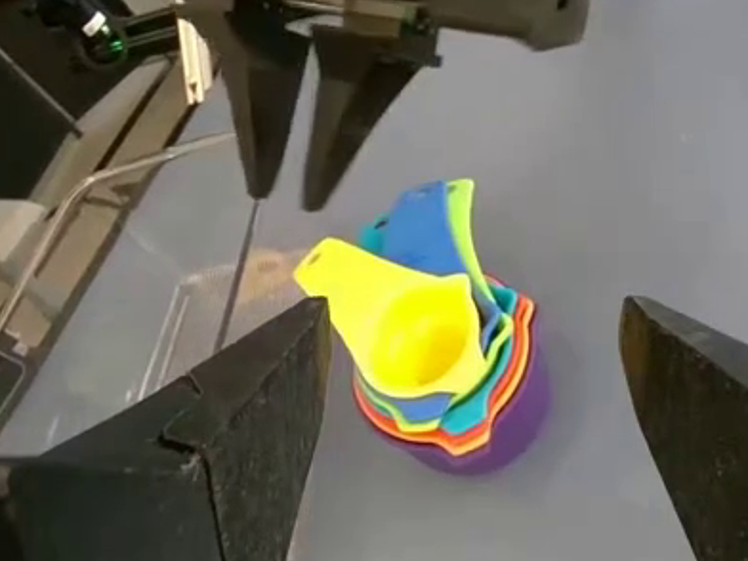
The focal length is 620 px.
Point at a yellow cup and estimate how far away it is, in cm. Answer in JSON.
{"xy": [403, 313], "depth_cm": 26.7}
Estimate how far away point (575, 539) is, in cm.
25.2
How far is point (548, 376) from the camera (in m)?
0.295
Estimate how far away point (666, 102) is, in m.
0.391
